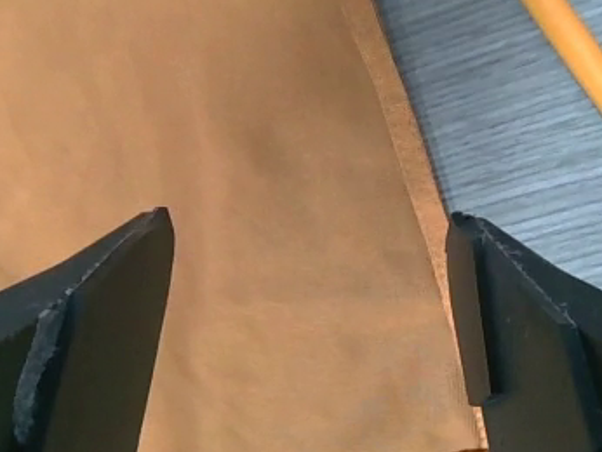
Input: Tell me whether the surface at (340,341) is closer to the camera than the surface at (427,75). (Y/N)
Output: N.
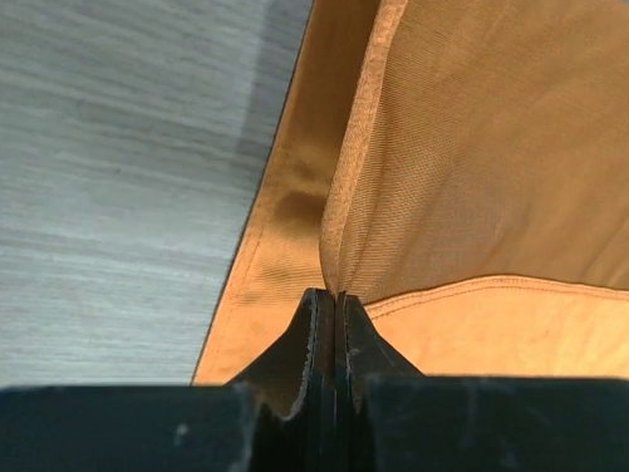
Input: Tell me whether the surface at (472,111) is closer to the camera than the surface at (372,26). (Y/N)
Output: N.
